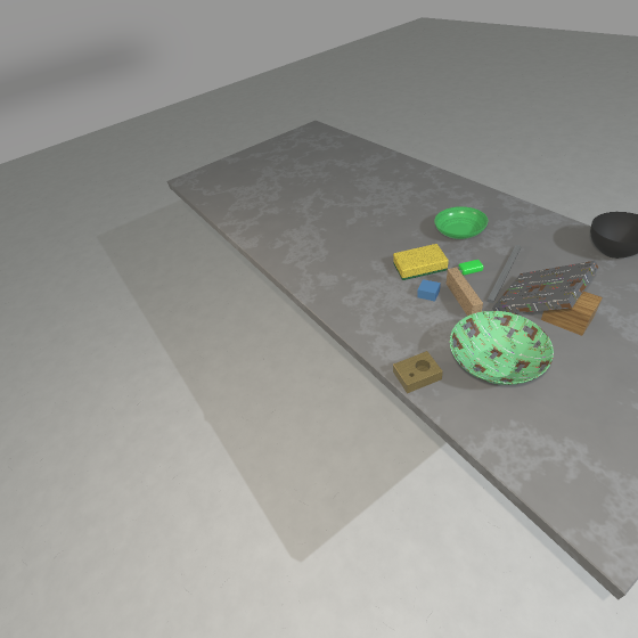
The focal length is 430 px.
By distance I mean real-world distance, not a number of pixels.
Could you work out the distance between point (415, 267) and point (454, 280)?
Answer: 98 mm
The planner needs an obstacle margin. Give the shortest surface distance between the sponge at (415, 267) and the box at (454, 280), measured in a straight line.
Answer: 43 mm
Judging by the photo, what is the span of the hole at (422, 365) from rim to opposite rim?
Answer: 26 mm
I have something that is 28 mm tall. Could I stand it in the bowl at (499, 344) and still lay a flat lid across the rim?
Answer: Yes
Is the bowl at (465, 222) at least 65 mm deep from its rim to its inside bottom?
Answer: No
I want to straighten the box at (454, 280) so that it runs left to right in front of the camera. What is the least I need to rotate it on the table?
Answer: 79 degrees
